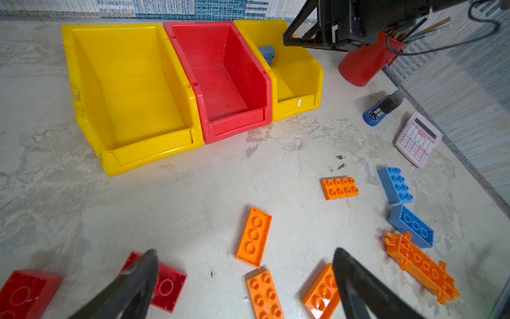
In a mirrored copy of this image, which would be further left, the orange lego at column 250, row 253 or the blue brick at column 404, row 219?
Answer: the blue brick
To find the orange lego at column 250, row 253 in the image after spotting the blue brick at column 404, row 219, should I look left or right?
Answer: left
